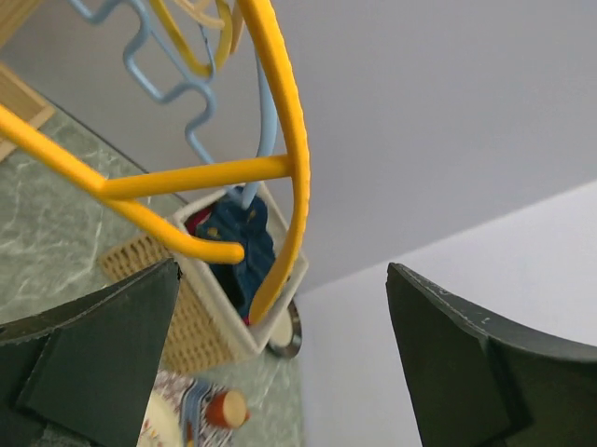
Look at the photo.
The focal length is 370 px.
- nearer to lens (point column 534, row 264 / point column 411, row 32): point column 411, row 32
- nearer to lens (point column 537, row 432 / point column 574, row 266): point column 537, row 432
- nearer to lens (point column 278, row 376 / point column 411, row 327): point column 411, row 327
- depth reading for point column 494, row 133: 765 mm
- straight-line distance point column 537, row 432 to point column 411, row 32: 661 mm
